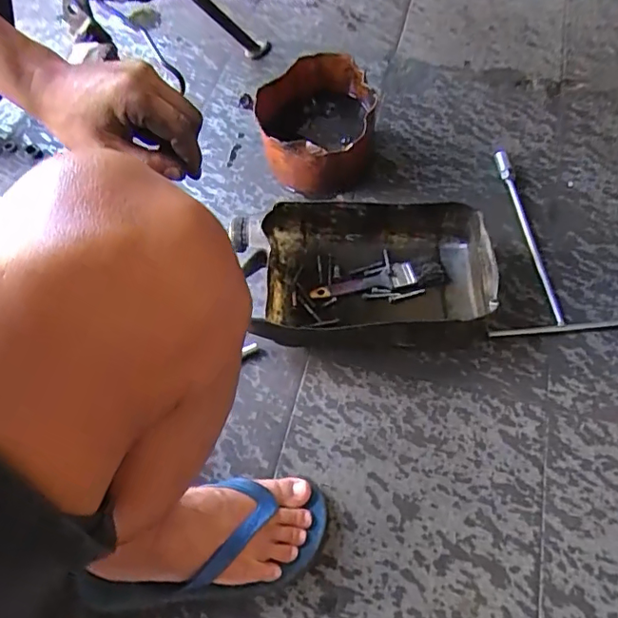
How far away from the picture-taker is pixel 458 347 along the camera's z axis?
2.194 feet

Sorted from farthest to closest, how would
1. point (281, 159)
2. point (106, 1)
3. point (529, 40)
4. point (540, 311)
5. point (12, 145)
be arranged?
point (529, 40) > point (12, 145) > point (281, 159) > point (540, 311) > point (106, 1)

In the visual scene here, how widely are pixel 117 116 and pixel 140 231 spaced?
0.677ft

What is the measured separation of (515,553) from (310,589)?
0.22 metres

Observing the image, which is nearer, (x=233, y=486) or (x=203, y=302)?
(x=203, y=302)

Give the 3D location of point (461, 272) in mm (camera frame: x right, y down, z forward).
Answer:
(200, -48, 699)

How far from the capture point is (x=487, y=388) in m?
0.65

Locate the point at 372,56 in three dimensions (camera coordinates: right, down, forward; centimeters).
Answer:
(11.8, -47.3, 99.4)

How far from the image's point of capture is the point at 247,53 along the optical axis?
3.242 feet

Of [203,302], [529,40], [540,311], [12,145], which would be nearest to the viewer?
[203,302]

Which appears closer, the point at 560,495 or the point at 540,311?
the point at 560,495

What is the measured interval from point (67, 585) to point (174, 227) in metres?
0.49

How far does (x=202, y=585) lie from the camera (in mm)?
539

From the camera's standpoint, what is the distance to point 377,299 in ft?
2.34

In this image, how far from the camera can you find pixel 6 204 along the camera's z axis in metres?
0.83

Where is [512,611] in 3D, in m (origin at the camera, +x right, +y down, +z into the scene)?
(0.205, 0.305, 0.538)

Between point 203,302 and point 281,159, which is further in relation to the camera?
point 281,159

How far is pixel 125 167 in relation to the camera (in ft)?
0.78

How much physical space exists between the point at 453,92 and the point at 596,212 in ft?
1.02

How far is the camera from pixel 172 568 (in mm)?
507

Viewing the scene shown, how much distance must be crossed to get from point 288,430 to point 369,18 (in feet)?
2.53

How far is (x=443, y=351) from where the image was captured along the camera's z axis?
665 mm

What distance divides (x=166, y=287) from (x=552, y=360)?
1.895 feet
